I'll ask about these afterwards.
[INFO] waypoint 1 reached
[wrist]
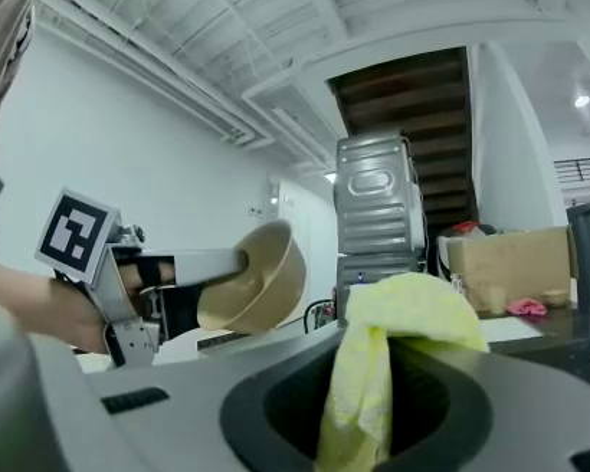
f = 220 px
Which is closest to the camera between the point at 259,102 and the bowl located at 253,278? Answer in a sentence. The bowl located at 253,278 sits closer.
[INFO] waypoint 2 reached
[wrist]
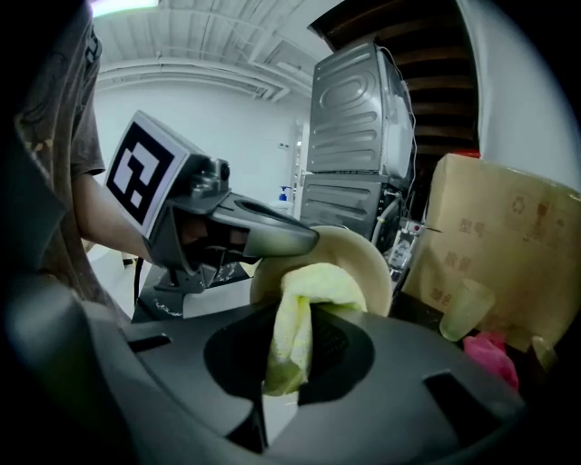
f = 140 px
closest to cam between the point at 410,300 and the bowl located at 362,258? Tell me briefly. the bowl located at 362,258
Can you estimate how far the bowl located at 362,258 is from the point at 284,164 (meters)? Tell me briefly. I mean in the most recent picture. Roughly 2.42 meters in a straight line.
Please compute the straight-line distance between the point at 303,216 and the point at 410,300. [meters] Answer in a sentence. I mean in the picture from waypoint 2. It comes to 0.75 meters.
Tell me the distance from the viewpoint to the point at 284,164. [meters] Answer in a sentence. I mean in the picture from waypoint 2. I'd estimate 2.24 meters.
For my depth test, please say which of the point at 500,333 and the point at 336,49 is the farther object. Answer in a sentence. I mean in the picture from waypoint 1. The point at 336,49 is more distant.
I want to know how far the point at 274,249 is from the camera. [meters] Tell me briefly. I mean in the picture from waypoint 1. Estimated at 0.23 meters.
